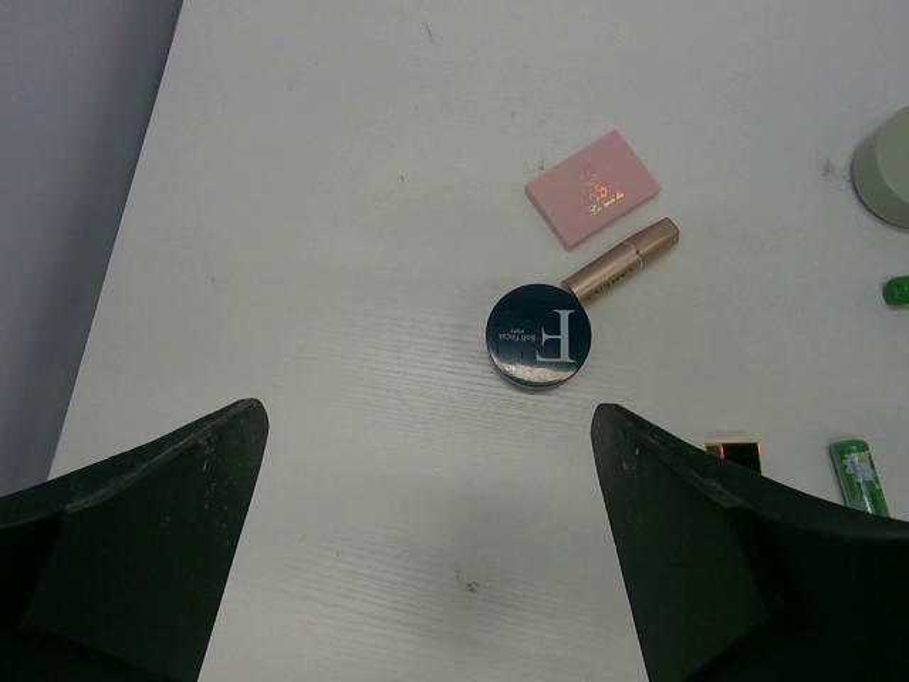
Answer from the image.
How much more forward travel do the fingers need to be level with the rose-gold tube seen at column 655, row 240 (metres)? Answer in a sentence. The rose-gold tube seen at column 655, row 240 lies ahead of the gripper tips, along the gripper axis, by 0.190 m.
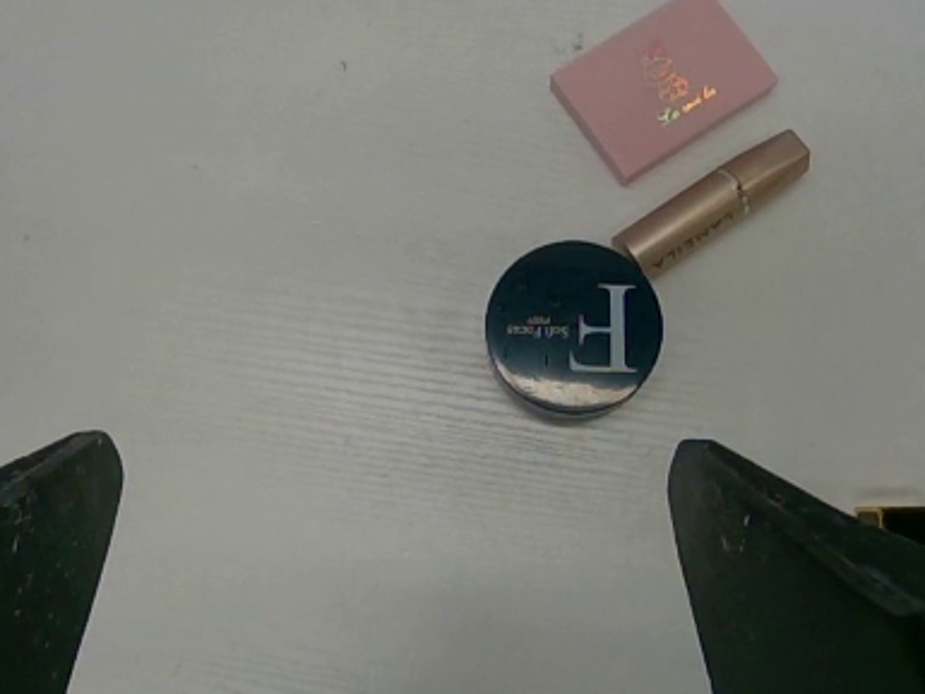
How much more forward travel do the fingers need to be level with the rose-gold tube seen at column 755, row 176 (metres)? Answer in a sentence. The rose-gold tube seen at column 755, row 176 lies ahead of the gripper tips, along the gripper axis, by 0.189 m.
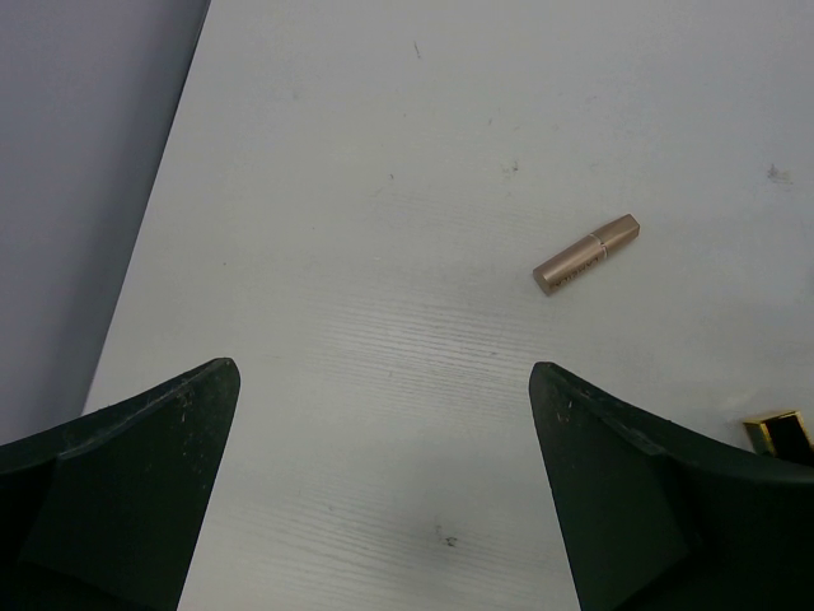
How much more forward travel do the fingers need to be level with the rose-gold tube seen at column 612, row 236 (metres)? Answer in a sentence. The rose-gold tube seen at column 612, row 236 lies ahead of the gripper tips, along the gripper axis, by 0.182 m.
